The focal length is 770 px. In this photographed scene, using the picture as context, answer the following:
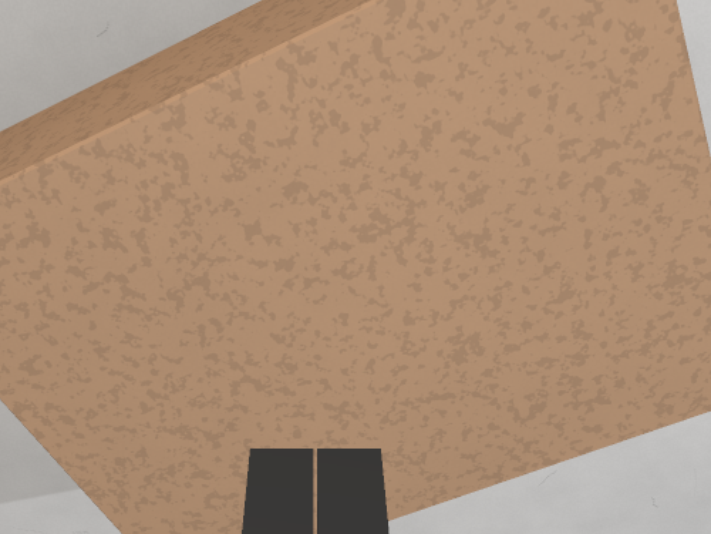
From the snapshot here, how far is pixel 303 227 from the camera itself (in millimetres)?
184

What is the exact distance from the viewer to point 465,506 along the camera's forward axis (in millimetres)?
319

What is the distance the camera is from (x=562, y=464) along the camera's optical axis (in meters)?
0.311

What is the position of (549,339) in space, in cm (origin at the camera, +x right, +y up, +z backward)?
(5.1, -1.9, -20.6)

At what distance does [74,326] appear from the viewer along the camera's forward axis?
0.194m

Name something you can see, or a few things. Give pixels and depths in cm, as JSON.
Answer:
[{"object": "box", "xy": [351, 238], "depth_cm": 18.6}]

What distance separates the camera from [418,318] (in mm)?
200

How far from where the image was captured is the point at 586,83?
0.170 meters

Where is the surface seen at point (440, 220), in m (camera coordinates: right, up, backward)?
(0.020, 0.011, -0.185)

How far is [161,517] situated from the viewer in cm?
23.1

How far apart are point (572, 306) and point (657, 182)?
0.037 m

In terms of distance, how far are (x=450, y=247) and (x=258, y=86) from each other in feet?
0.198

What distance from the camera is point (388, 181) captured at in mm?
179
